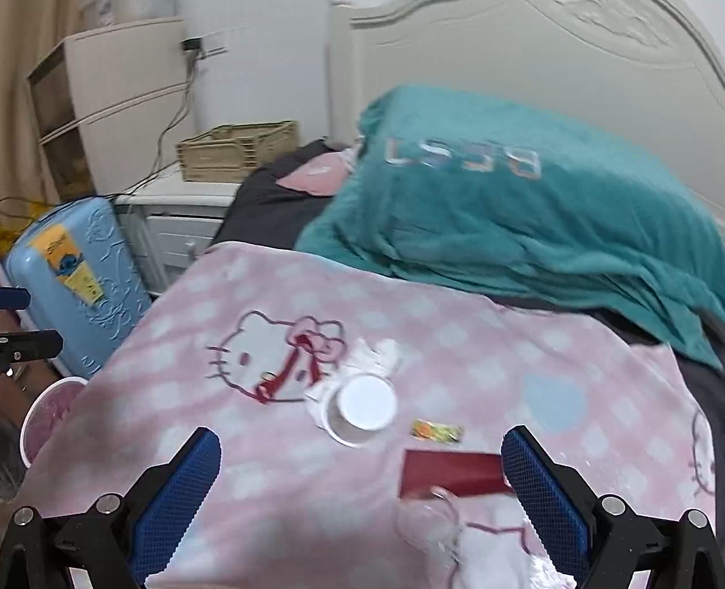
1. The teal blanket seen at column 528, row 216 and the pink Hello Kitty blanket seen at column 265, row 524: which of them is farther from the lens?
The more distant is the teal blanket.
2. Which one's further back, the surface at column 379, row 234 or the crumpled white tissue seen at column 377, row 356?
That would be the surface at column 379, row 234.
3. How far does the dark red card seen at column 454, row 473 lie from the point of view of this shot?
Its depth is about 287 mm.
